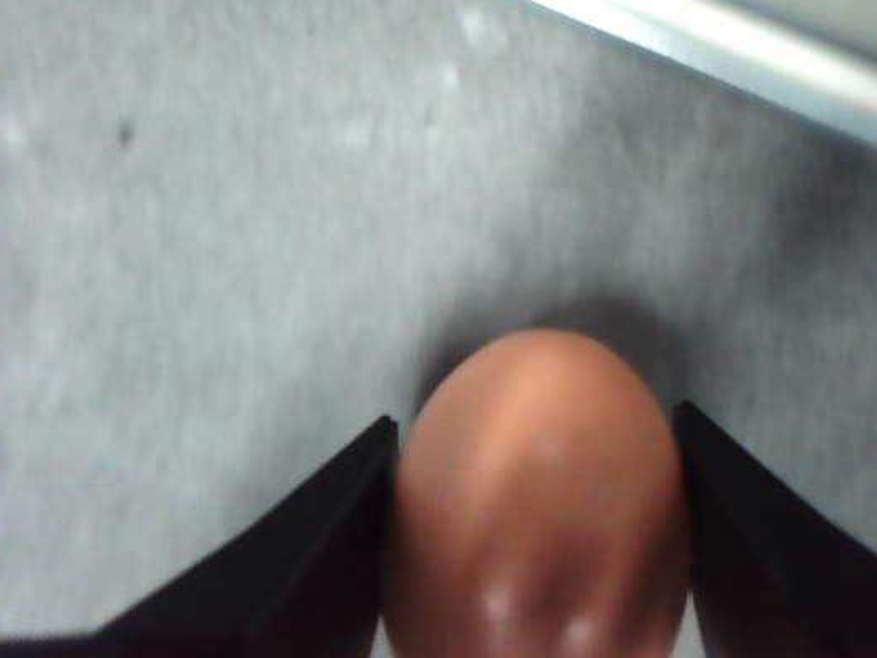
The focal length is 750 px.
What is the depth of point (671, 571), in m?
0.093
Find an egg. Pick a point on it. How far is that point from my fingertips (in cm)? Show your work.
Where the fingertips would meet: at (537, 434), depth ≈ 12.3 cm
Egg: at (539, 539), depth ≈ 8.9 cm
Ahead = object depth - fingertip depth = 8.9 - 12.3 = -3.4 cm
Right of the fingertips ≈ 0.0 cm
Down from the fingertips ≈ 0.4 cm
Total distance = √(ahead² + right² + down²) = √((-3.4)² + 0.0² + 0.4²) = 3.4 cm
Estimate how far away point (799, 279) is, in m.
0.130
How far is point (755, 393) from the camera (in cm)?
12.8
